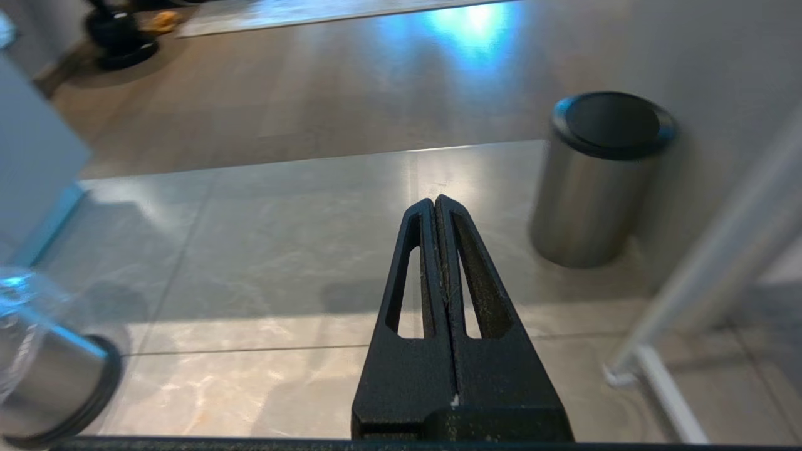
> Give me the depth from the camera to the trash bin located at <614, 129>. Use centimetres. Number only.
67.2
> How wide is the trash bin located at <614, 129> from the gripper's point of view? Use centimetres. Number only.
18.3
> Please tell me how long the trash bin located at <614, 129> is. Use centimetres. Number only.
34.4
